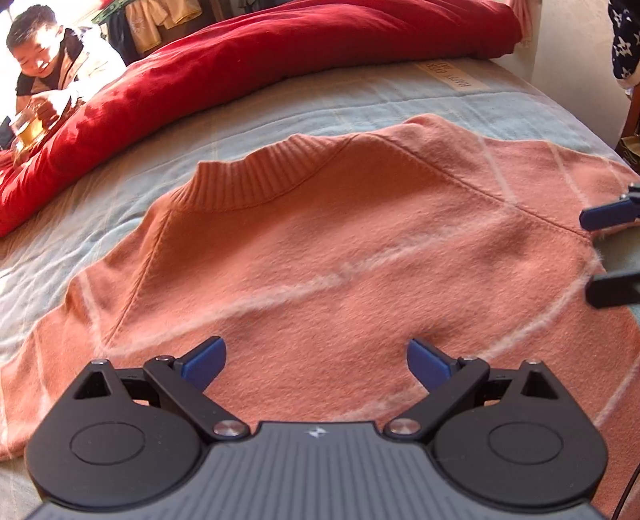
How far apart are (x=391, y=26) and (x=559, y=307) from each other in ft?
1.613

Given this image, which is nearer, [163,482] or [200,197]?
[163,482]

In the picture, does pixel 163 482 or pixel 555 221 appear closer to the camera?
pixel 163 482

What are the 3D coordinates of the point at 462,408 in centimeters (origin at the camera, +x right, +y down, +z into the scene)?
(3.9, 3.7, 6.7)

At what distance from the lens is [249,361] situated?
171mm

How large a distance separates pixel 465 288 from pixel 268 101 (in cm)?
36.8

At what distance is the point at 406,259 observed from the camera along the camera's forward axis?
0.195m

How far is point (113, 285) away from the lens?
8.97 inches

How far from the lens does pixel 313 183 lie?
0.232 meters

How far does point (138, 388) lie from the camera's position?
0.078 metres

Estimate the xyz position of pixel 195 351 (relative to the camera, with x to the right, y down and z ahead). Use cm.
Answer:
(-5.0, 3.4, 11.2)

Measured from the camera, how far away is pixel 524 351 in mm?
148

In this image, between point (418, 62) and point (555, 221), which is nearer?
point (555, 221)

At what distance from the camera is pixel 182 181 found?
1.003ft

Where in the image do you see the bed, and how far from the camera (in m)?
[280,104], 0.371 m

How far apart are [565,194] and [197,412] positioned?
33.3 centimetres

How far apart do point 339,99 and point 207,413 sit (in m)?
0.398

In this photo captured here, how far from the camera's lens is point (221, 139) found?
1.124 feet
